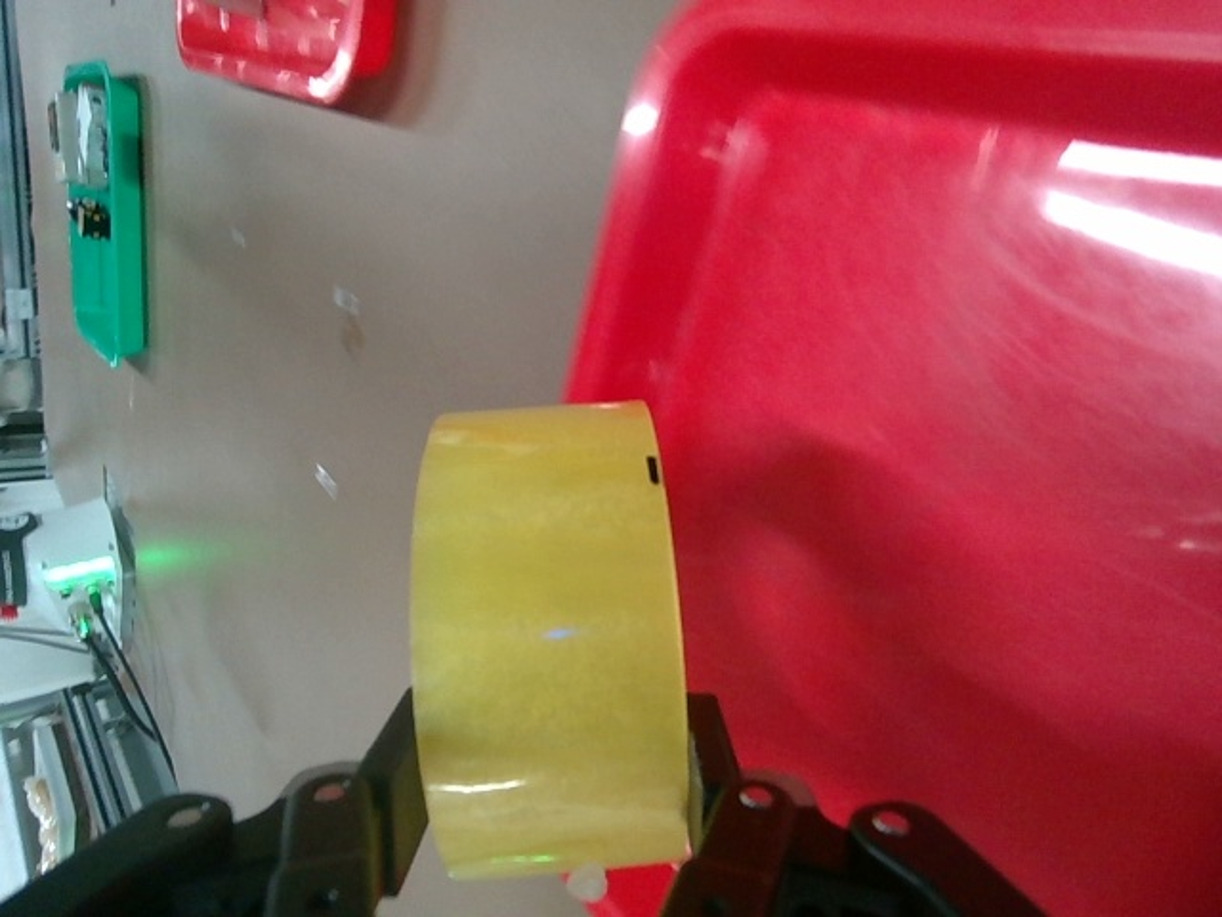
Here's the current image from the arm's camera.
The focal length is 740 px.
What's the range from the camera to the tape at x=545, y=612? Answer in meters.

0.128m.

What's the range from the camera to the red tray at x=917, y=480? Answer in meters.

0.212m.

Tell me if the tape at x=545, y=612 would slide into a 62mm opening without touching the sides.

Yep.

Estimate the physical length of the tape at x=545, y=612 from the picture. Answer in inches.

3.6in.

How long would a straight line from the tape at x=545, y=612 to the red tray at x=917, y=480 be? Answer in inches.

5.2in.

